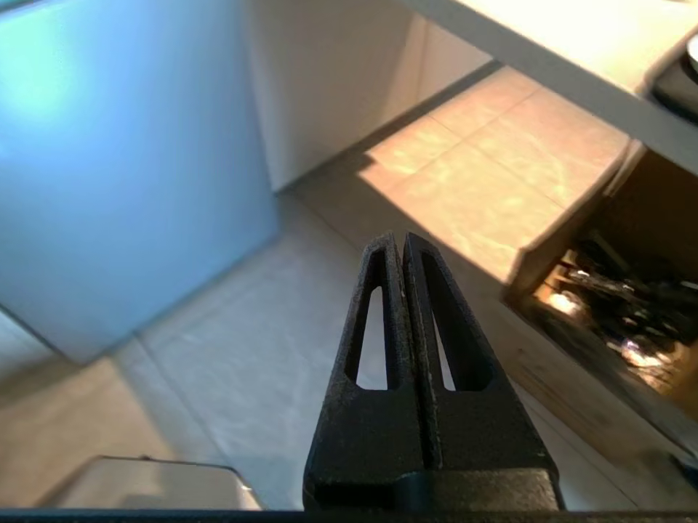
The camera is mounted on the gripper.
Can you tell how far the point at x=595, y=91 is from the camera? Round it.

approx. 49cm

Depth of the point at x=616, y=282 from the viewer? Round it.

approx. 115cm

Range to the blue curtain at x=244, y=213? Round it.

not visible

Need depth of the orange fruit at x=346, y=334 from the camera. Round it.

orange fruit not visible

